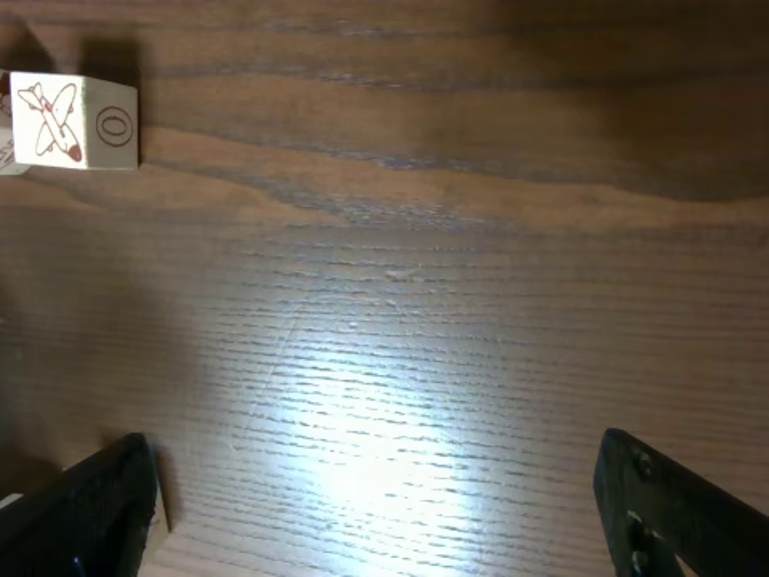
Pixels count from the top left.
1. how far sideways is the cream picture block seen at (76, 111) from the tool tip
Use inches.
Left by 3.8 in.
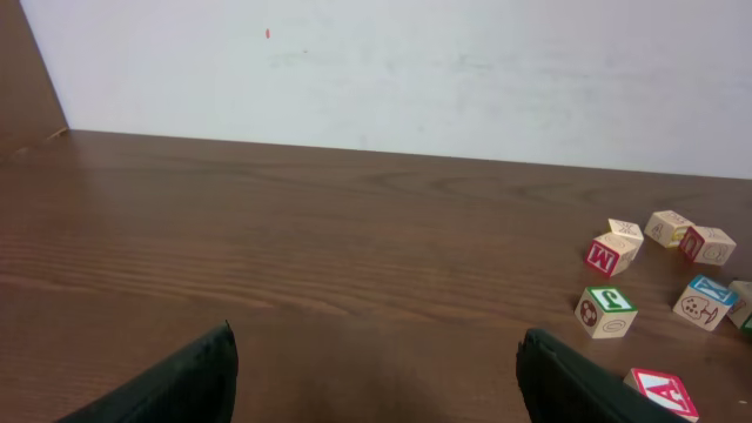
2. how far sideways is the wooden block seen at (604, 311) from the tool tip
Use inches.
Right by 6.9 in.
